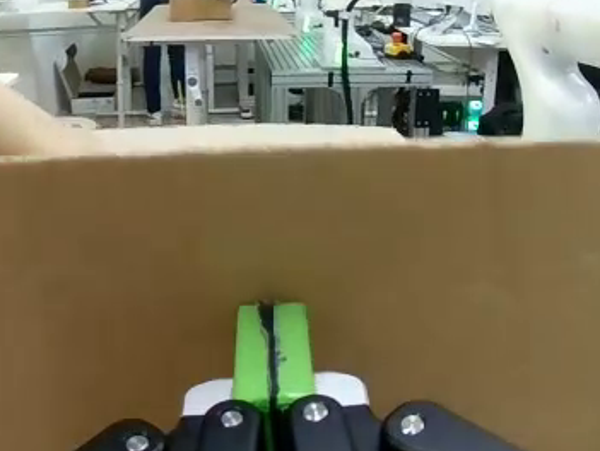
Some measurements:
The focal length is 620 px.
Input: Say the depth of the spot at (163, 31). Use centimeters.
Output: I'd say 205 centimeters.
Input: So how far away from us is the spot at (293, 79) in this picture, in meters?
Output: Looks like 2.16 meters.
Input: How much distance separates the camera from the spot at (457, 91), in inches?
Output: Around 94 inches.
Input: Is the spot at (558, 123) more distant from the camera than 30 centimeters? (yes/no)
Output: yes
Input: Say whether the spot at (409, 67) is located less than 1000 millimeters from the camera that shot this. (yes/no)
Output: no
